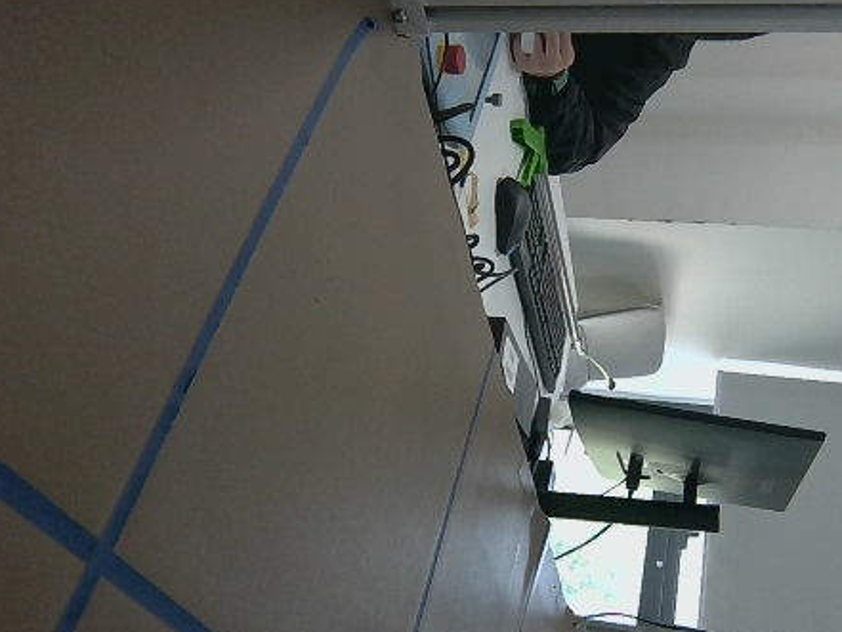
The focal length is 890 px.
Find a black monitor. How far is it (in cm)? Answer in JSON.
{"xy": [692, 455], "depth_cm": 122.8}
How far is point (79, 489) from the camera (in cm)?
32.6
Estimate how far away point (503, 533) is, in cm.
98.1
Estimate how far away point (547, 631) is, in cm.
128.8
